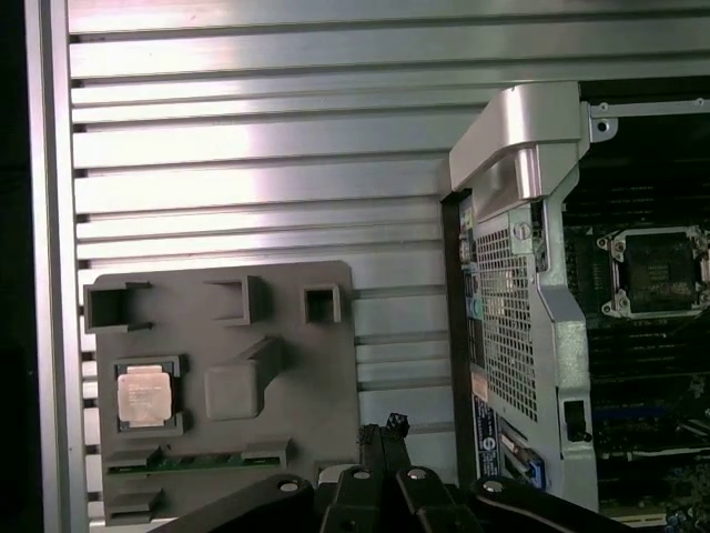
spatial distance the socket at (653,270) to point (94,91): 50.6 centimetres.
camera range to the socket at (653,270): 36.6 centimetres.
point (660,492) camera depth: 36.3 centimetres.
